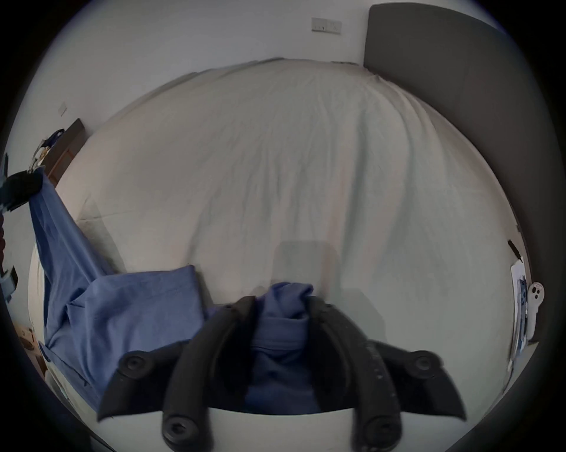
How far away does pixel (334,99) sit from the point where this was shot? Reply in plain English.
Pixel (334,99) sits about 9.6 inches away.
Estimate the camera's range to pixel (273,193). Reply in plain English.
It's about 5.5 inches away.
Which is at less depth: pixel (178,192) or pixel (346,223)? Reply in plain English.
The closer one is pixel (346,223).
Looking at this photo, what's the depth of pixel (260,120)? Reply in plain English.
8.0 inches or so.
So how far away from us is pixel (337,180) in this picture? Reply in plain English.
That's 5.7 inches.
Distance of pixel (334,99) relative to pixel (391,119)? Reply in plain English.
Straight line: 4.3 inches.
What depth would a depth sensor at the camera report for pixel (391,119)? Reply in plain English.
It's about 8.4 inches away.
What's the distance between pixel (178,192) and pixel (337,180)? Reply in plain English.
Around 6.2 inches, point to point.
